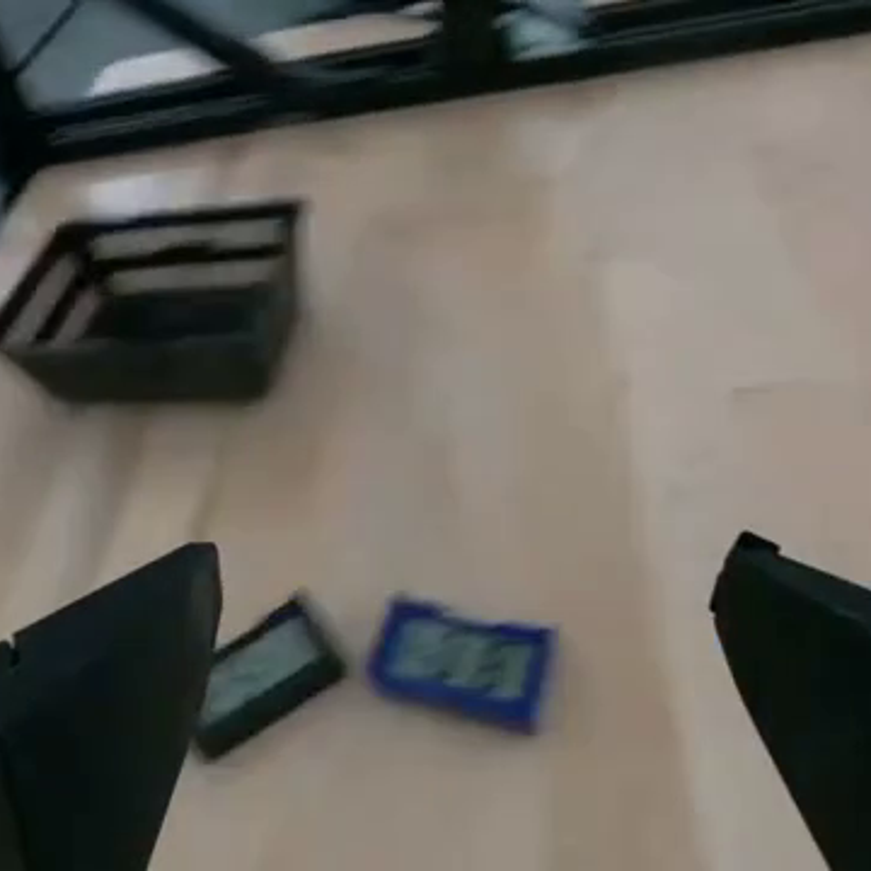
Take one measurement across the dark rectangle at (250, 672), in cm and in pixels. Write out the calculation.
Real span: about 3.3 cm
Edge pixels: (232, 643), (279, 716)
Span in pixels = sqrt((279 - 232)^2 + (716 - 643)^2) = 87 px
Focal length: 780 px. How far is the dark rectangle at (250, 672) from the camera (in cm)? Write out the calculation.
Depth = focal length * real span / span in pixels = 780 * 3.3 / 87 = 29.6 cm
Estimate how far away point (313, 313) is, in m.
0.43
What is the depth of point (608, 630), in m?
0.28
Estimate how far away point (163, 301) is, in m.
0.46
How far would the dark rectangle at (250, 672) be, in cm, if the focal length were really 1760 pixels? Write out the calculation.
Depth = focal length * real span / span in pixels = 1760 * 3.3 / 87 = 66.8 cm
